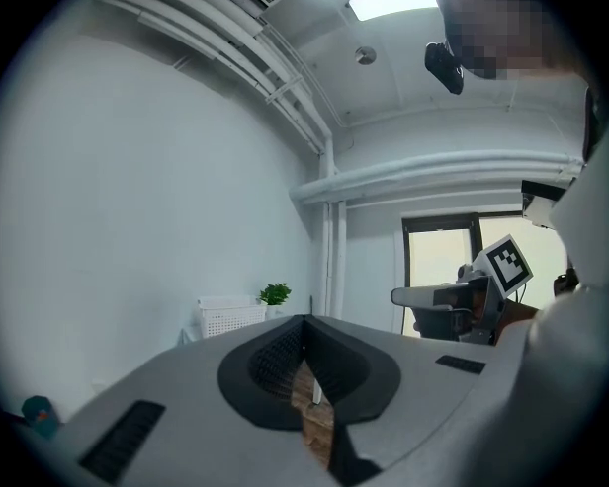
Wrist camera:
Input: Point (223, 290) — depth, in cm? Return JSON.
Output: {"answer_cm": 101.5}
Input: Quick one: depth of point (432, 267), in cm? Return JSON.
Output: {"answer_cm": 142.8}
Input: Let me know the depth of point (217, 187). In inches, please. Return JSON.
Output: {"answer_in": 39.3}
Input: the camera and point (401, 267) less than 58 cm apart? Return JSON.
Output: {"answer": false}
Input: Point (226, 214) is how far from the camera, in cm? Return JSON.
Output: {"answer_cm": 107.1}
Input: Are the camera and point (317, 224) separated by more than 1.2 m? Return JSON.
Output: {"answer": true}
